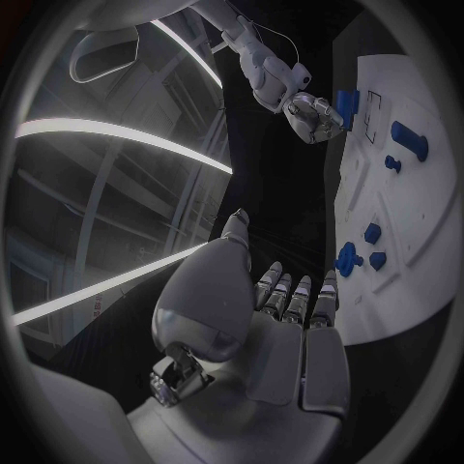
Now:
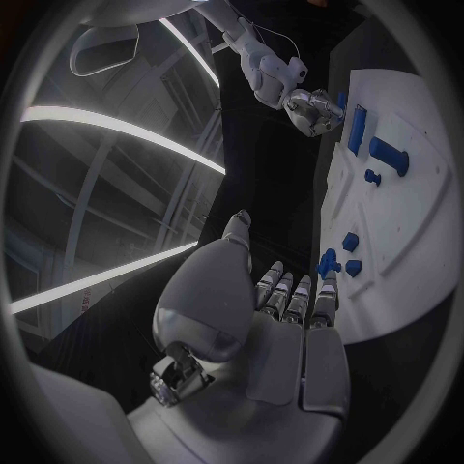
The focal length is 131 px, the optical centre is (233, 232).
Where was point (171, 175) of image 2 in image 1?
[178, 178]
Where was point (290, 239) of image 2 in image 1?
[301, 235]
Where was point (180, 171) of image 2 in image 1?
[186, 174]
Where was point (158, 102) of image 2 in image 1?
[161, 107]
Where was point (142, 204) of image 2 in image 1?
[150, 208]
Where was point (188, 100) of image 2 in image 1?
[191, 102]
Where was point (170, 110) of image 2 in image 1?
[174, 114]
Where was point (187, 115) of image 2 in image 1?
[190, 118]
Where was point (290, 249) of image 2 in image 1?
[301, 246]
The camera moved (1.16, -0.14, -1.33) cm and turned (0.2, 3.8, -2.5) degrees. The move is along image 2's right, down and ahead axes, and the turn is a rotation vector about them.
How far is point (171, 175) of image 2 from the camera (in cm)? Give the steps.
Same point in image 1: (178, 178)
Lens distortion: too large to triangulate
Depth ≈ 246.8 cm
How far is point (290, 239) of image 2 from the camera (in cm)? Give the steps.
Same point in image 1: (301, 235)
Lens distortion: too large to triangulate
Depth ≈ 116.2 cm
